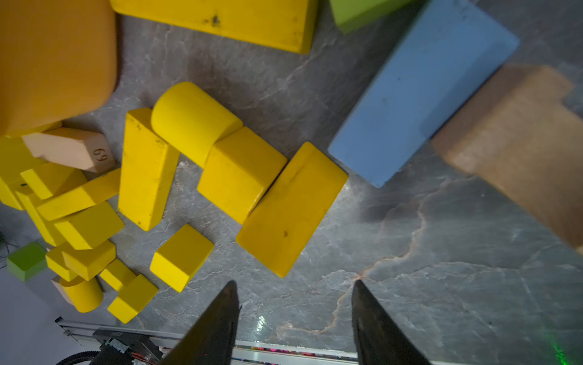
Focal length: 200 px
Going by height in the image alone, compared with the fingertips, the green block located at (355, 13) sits higher.
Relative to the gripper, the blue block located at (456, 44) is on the right.
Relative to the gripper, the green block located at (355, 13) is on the right.
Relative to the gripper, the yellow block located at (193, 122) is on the left.
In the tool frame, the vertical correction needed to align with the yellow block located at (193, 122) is 2.7 inches up.
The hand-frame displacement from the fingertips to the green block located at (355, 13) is 0.7 inches right, 4.0 inches up and 0.3 inches forward.
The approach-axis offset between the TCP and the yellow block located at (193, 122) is 1.2 inches.
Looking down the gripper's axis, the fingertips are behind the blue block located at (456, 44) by 0.5 inches.
